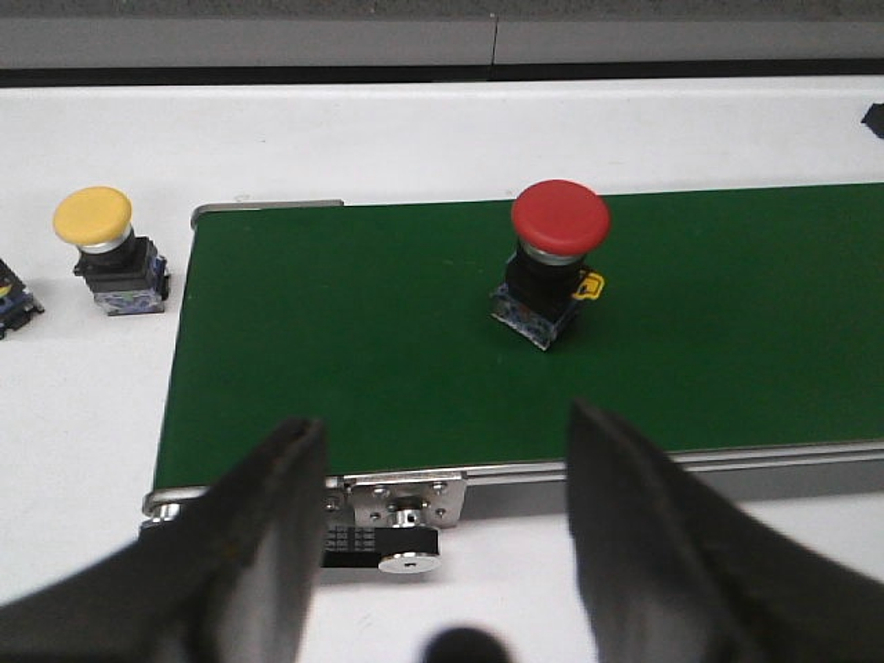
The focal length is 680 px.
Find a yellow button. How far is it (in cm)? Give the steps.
Pixel: (93, 214)
Endpoints: (54, 216), (130, 216)
Size in pixels = 130 − 54 = 76 px
True size ≈ 3.7 cm
Distance from the camera = focal length × true size / size in pixels = 680 × 3.7 / 76 = 33.1 cm
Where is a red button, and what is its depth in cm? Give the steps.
Pixel: (560, 217)
Endpoints: (511, 217), (608, 217)
Size in pixels = 608 − 511 = 97 px
True size ≈ 3.8 cm
Distance from the camera = focal length × true size / size in pixels = 680 × 3.8 / 97 = 26.6 cm
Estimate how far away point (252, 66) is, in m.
0.52
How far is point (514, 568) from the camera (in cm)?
32.9
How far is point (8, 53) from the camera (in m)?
0.50
